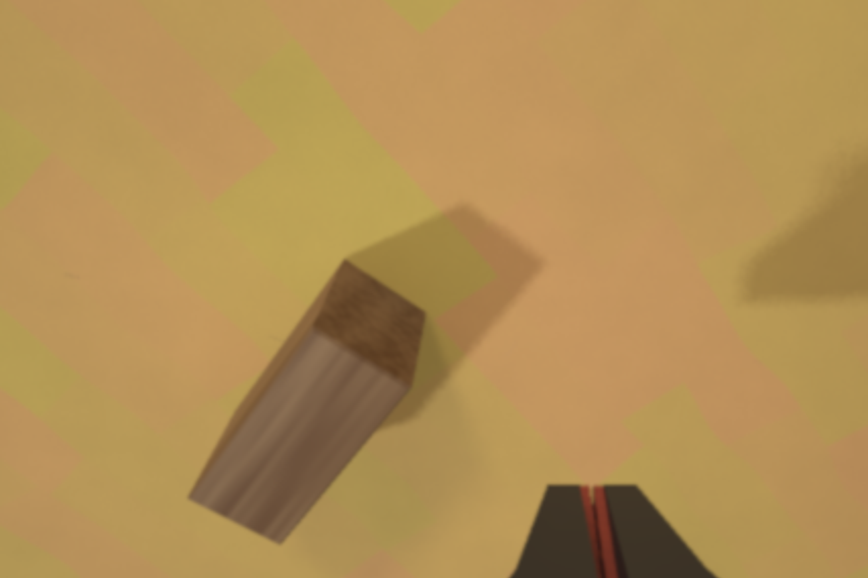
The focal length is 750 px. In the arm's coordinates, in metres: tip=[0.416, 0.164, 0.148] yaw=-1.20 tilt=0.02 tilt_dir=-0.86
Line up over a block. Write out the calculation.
Block: at (314, 406)
Going straight down, the gripper lands at: (566, 355)
Gap right in the image: about -0.057 m
Gap up in the image: about 0.009 m (measured parallel to the ground, though from here the point appears below the landing spot)
Image right, in the arm's axes = (cos(yaw), sin(yaw)) = (cos(-1.20), sin(-1.20)) = (0.362, -0.932)
Image up, in the arm's axes = (-sin(yaw), cos(yaw)) = (0.932, 0.362)
Move = gap right * image right + gap up * image up = -0.057 * (0.362, -0.932) + 0.009 * (0.932, 0.362) = (-0.012, 0.056) m
Goal = tip + move = (0.416, 0.164) + (-0.012, 0.056) = (0.404, 0.220) m
Length of the move = sqrt((-0.012)^2 + 0.056^2) = 0.057 m
Lined up before the move (within 0.02 m)? 0.057 >= 0.02, so no
